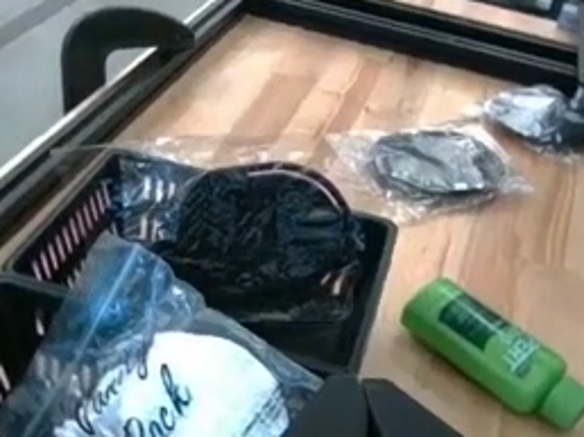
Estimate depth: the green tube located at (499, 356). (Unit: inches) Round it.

roughly 14 in

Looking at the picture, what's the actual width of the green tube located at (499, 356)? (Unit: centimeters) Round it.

roughly 3 cm

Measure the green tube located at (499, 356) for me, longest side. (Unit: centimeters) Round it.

roughly 10 cm

